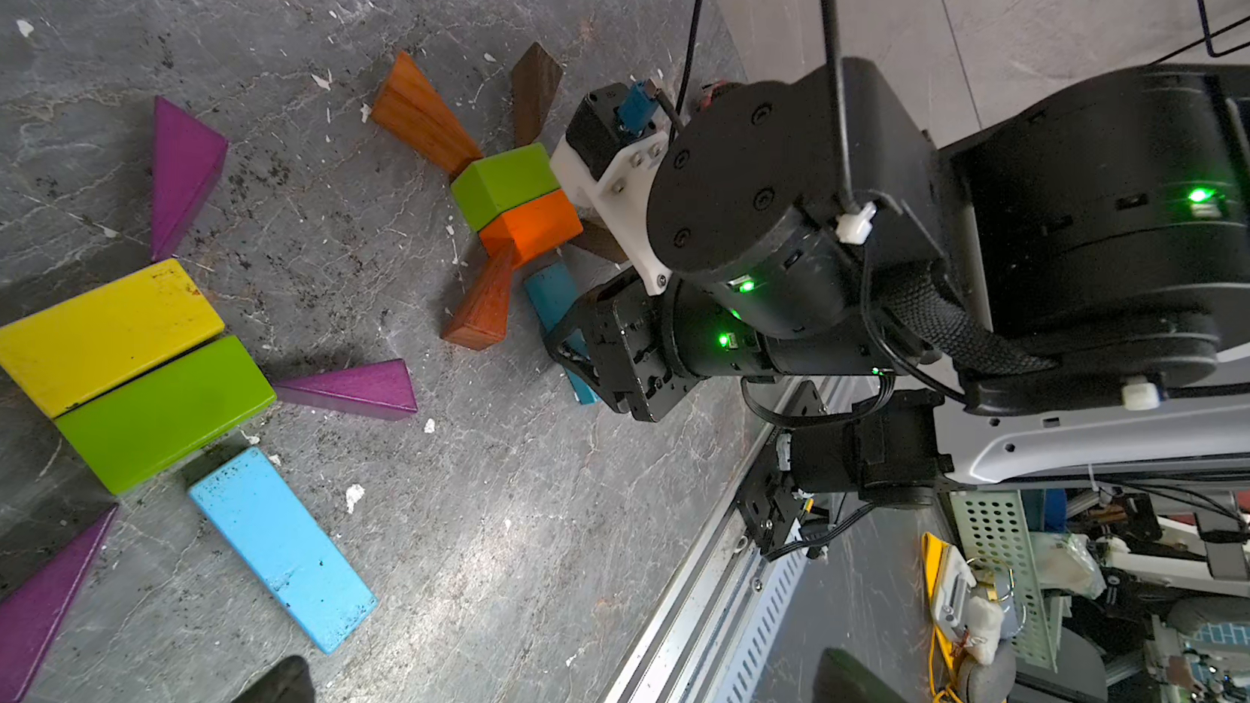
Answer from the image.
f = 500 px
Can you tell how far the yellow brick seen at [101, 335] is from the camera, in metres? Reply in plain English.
The yellow brick seen at [101, 335] is at a depth of 0.174 metres.
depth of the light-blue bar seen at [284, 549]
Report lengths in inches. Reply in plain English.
The estimated depth of the light-blue bar seen at [284, 549] from the camera is 8.3 inches.
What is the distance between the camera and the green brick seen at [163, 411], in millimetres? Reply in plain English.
Measured from the camera, the green brick seen at [163, 411] is 181 millimetres away.
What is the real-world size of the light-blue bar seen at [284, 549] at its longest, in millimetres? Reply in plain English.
Physically, the light-blue bar seen at [284, 549] is about 85 millimetres in length.
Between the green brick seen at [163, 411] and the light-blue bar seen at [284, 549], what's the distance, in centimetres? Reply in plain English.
Straight-line distance, the green brick seen at [163, 411] to the light-blue bar seen at [284, 549]: 6.8 centimetres.
